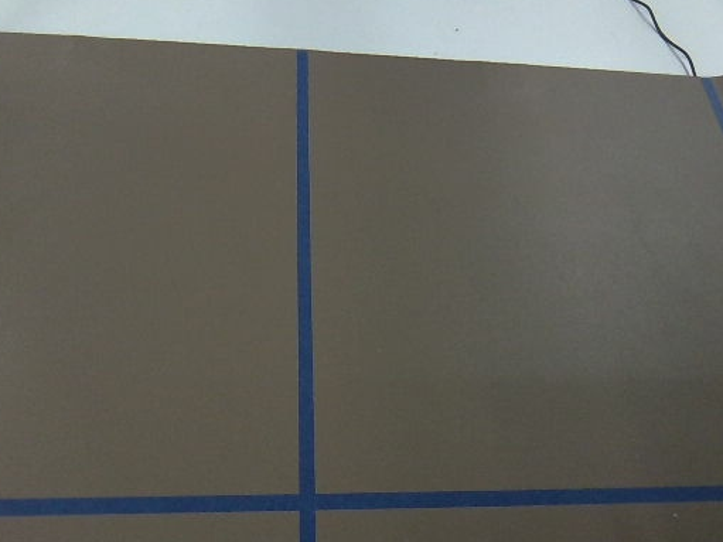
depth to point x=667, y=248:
548 millimeters
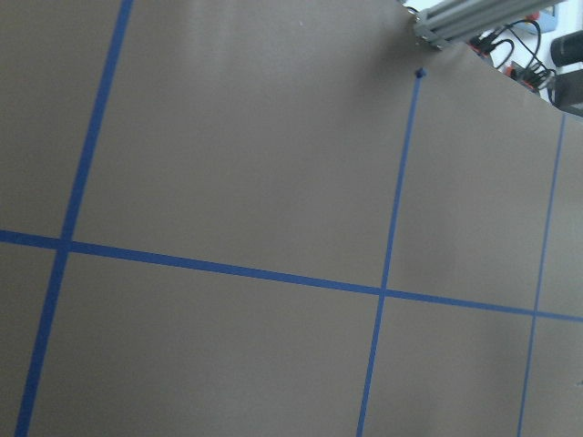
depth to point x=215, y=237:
452 millimeters
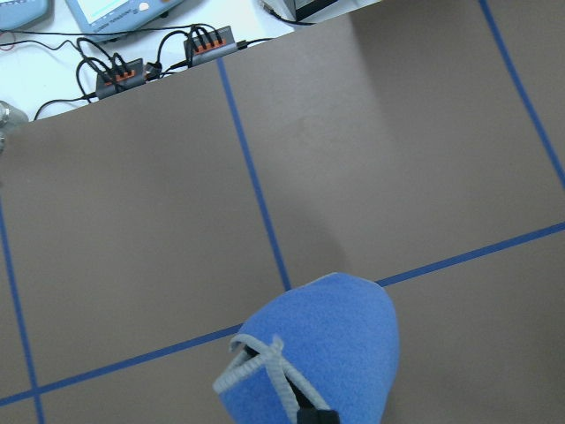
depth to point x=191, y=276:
592 millimeters
